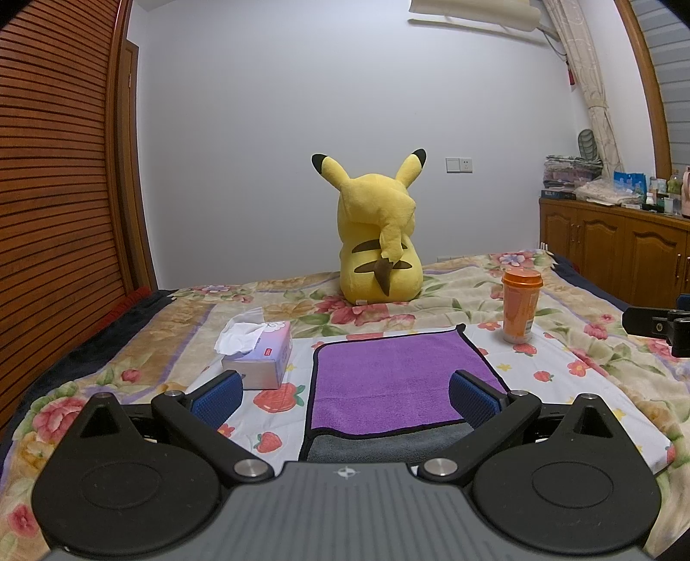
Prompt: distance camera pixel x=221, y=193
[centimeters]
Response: approximately 174.3 cm

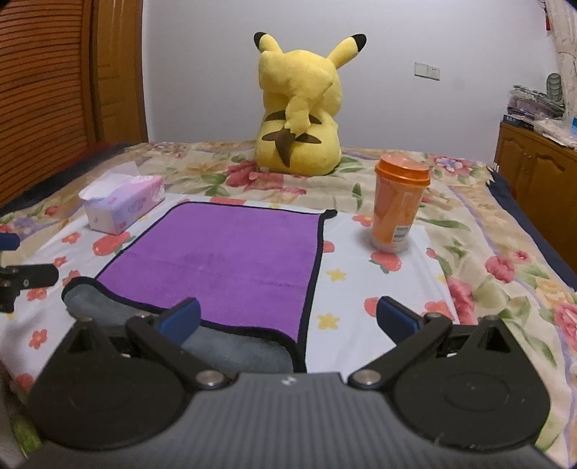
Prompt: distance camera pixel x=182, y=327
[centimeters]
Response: approximately 10.9 cm

